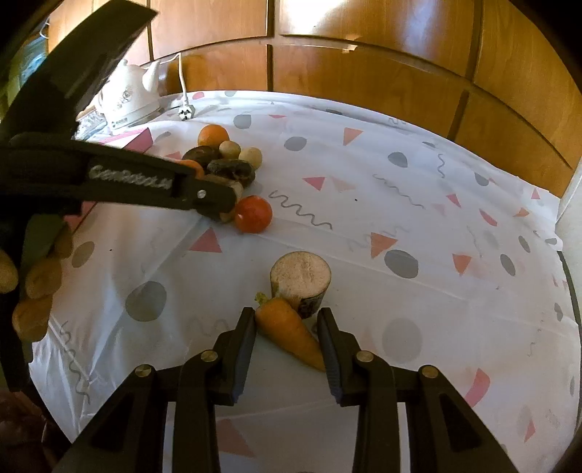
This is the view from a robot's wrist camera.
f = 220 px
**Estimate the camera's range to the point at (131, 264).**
It's about 141 mm away.

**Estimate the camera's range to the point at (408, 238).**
It's about 172 mm away.

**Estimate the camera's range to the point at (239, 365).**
It's about 75 mm away.

